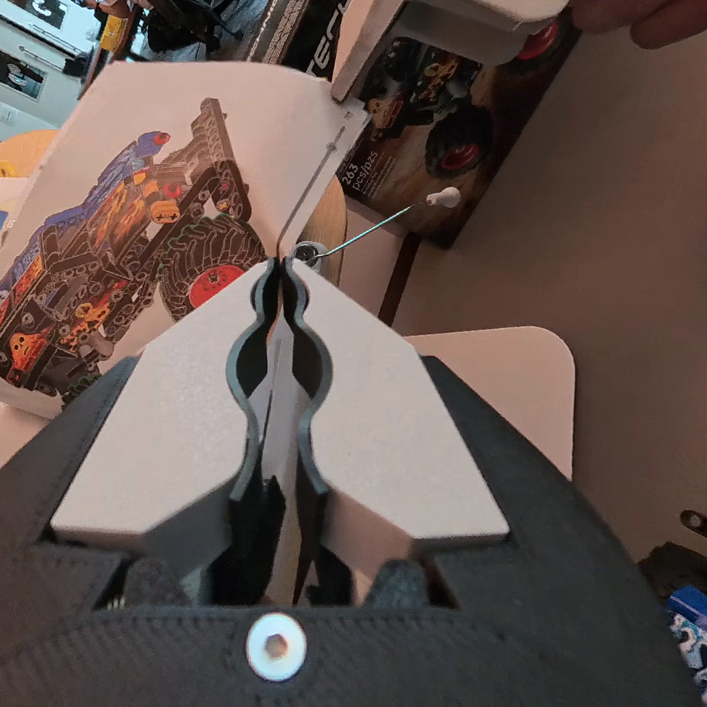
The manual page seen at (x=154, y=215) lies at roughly 16.2 cm from the camera.
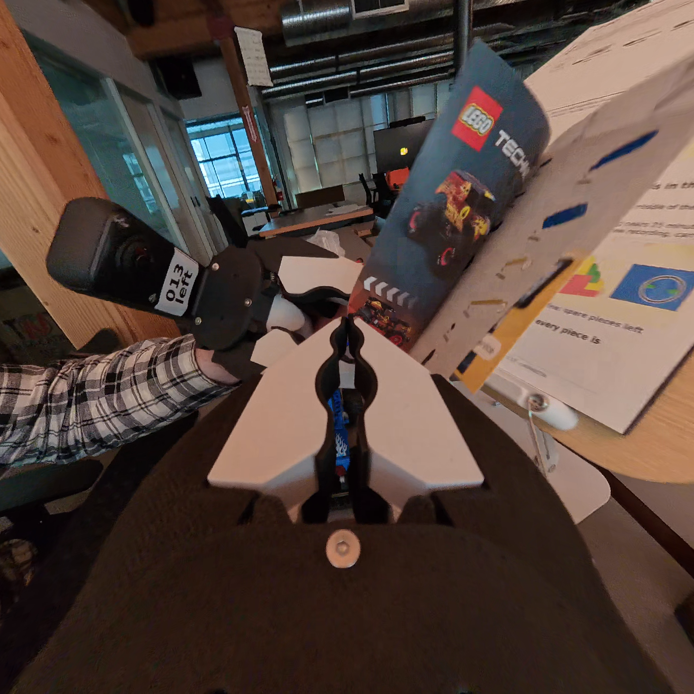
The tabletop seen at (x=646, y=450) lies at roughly 15.2 cm from the camera.
